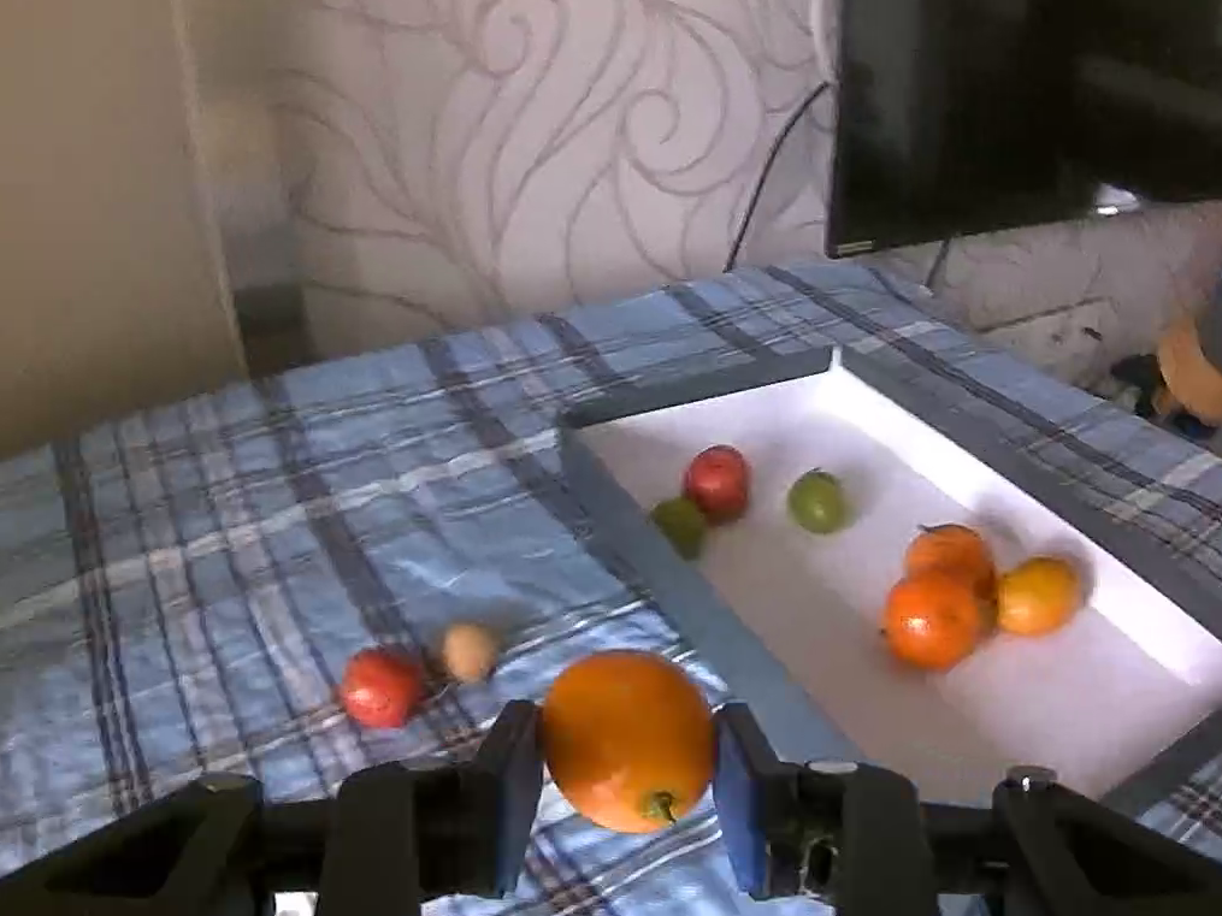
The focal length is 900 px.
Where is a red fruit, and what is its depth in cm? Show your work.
Pixel: (379, 680)
Edge pixels: (342, 679), (422, 697)
Span in pixels = √((422 - 342)² + (697 - 679)²) = 82 px
Real span ≈ 3.0 cm
Depth = focal length × real span / span in pixels = 900 × 3.0 / 82 = 32.9 cm
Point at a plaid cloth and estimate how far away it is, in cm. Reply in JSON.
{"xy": [146, 603], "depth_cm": 38.3}
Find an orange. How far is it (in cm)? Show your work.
Pixel: (627, 728)
Edge pixels: (627, 651), (627, 832)
Span in pixels = 832 - 651 = 181 px
Real span ≈ 3.0 cm
Depth = focal length × real span / span in pixels = 900 × 3.0 / 181 = 14.9 cm
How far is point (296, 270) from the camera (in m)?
0.566
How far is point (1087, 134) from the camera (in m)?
0.867
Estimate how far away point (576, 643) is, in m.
0.363
